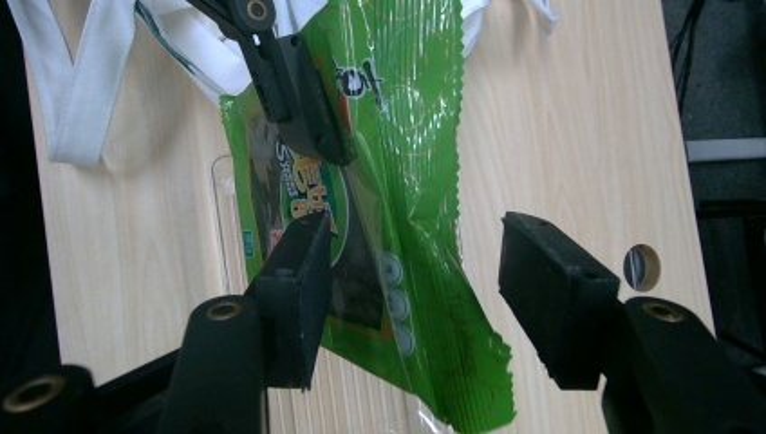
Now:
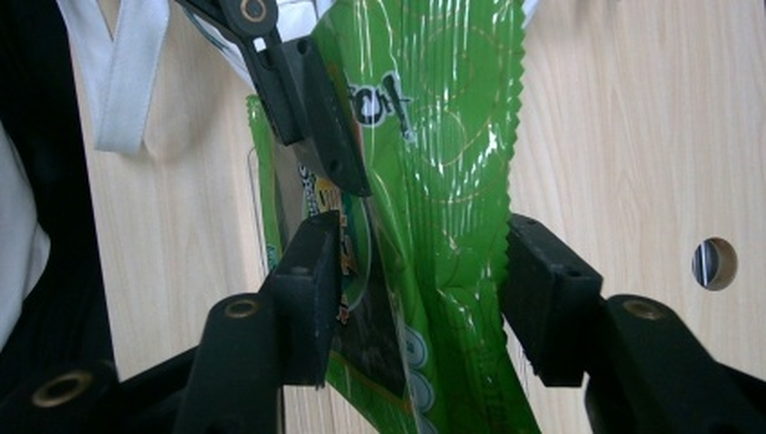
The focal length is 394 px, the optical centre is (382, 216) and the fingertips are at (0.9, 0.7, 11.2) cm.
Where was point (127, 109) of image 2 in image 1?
[87, 121]
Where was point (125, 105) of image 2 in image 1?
[85, 117]
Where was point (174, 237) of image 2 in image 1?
[132, 251]
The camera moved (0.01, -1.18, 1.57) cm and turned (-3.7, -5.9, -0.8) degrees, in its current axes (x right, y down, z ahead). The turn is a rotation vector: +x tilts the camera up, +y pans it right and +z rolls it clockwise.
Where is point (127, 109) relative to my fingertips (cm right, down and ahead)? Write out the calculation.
Match in image 1: (87, 121)
Lens distortion: small
With the camera's turn undone = (87, 121) rotated by (3.7, 5.9, 0.8) degrees = (143, 97)
Disparity in x = 143 - 127 = 16 px
Pixels from centre = 143 - 382 = -239 px
Depth = (focal length · move right - pixels from centre · move ahead) / disparity = (394 · 0.01 - (-239) · 1.57) / 16 = (3.94 - (-375.23)) / 16 = 379.17 / 16 = 23.7 cm
Right of the camera ≈ -15.5 cm
Down from the camera ≈ -6.5 cm
From the fingertips = (right, down, depth) - fingertips = (-15.5, -6.5, 23.7) - (0.9, 0.7, 11.2) = (-16.4, -7.2, 12.5) cm
Between the fingers? no
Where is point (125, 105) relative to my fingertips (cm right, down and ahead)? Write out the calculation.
Match in image 1: (85, 117)
Lens distortion: small
With the camera's turn undone = (85, 117) rotated by (3.7, 5.9, 0.8) degrees = (141, 94)
Disparity in x = 141 - 125 = 16 px
Pixels from centre = 141 - 382 = -241 px
Depth = (focal length · move right - pixels from centre · move ahead) / disparity = (394 · 0.01 - (-241) · 1.57) / 16 = (3.94 - (-378.37)) / 16 = 382.31 / 16 = 23.9 cm
Right of the camera = (x - centre x) · depth / focal length = (125 - 382) · 23.9 / 394 = -15.6 cm
Down from the camera = (y - centre y) · depth / focal length = (105 - 216) · 23.9 / 394 = -6.7 cm
From the fingertips = (right, down, depth) - fingertips = (-15.6, -6.7, 23.9) - (0.9, 0.7, 11.2) = (-16.5, -7.4, 12.7) cm
Between the fingers? no
